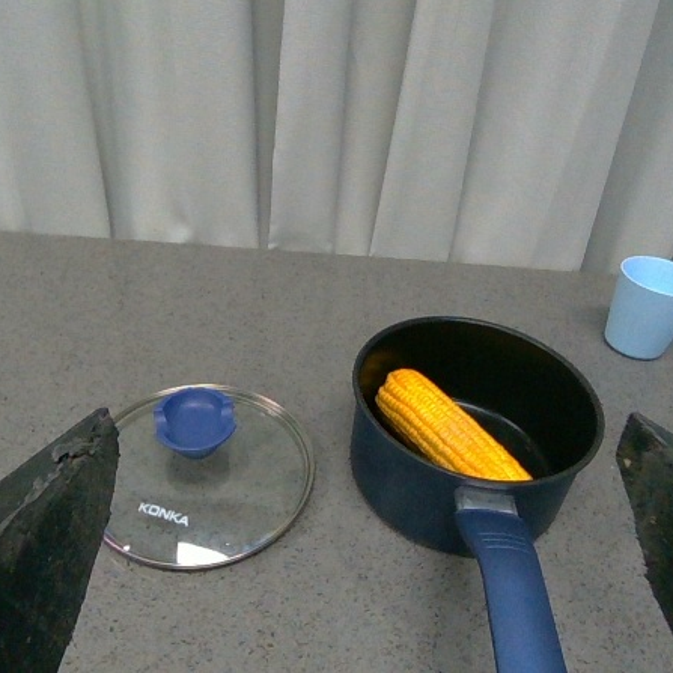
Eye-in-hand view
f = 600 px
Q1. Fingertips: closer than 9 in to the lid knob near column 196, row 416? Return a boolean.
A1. false

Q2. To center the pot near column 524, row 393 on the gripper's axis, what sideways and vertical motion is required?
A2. 6.3 in right, 8.6 in down

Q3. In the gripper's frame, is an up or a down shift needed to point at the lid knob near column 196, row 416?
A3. down

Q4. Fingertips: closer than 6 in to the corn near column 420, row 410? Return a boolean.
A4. false

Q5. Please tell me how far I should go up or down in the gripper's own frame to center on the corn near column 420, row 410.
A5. 8.0 in down

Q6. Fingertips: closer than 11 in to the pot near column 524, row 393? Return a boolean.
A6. false

